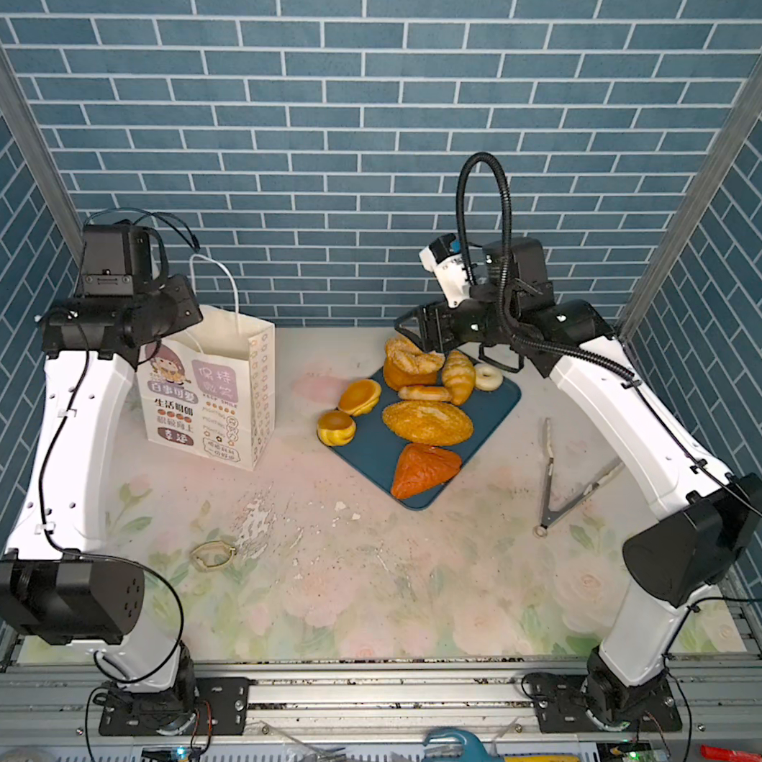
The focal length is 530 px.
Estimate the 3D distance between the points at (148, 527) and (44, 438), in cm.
53.6
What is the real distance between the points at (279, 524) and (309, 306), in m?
0.53
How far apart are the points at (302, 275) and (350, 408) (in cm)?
33.5
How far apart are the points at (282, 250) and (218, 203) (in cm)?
15.6
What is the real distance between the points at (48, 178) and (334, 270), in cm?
56.7
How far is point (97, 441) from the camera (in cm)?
46.0
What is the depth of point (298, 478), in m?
0.99
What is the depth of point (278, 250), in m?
1.11
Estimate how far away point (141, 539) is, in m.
0.92
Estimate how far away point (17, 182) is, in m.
0.91
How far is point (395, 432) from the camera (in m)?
1.04
